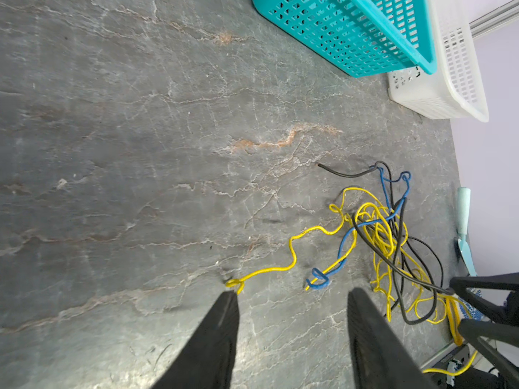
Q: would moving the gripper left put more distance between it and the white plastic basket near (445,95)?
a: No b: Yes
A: b
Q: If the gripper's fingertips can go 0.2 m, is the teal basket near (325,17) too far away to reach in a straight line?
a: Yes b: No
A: a
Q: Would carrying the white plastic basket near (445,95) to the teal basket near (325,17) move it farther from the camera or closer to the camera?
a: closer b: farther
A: a
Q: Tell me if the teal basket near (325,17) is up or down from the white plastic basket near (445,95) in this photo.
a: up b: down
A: a
